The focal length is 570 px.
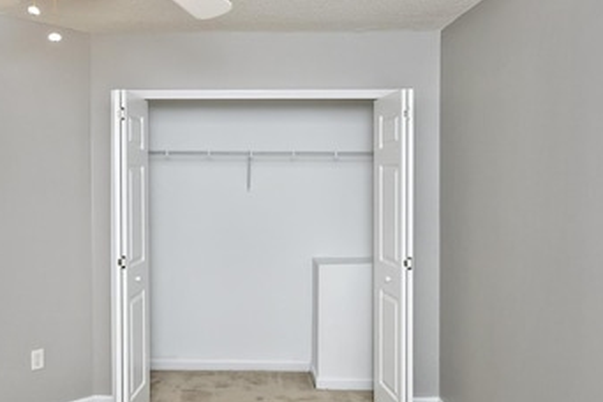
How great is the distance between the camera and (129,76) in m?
3.75

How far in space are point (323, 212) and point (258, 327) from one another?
3.43 ft

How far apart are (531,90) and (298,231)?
222 centimetres

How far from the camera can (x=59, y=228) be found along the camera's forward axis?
3509 millimetres

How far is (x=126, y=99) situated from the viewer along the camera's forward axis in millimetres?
3270

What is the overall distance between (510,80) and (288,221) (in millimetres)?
2083

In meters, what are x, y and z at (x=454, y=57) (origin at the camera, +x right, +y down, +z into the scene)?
(0.93, -0.88, 3.64)

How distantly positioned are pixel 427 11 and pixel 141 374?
283 cm

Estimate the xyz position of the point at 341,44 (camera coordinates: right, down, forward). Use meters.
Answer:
(0.25, -1.03, 3.84)

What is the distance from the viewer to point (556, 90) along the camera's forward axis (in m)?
2.48

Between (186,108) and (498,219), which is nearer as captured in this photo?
(498,219)

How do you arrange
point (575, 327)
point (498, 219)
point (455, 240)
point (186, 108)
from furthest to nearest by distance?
point (186, 108) > point (455, 240) > point (498, 219) > point (575, 327)

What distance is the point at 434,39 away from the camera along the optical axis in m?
3.86

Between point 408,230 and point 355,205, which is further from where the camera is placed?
point 355,205

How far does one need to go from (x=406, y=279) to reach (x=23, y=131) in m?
2.45

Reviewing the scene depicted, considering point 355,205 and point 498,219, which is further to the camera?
point 355,205

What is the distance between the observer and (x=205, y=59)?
380cm

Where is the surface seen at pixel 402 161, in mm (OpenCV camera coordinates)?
(574, -225, 3354)

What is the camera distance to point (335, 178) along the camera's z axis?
448 centimetres

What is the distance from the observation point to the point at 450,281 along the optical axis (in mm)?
3675

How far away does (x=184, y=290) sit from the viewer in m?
4.43

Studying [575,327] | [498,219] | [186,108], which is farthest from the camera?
[186,108]

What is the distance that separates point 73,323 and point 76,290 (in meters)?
0.22
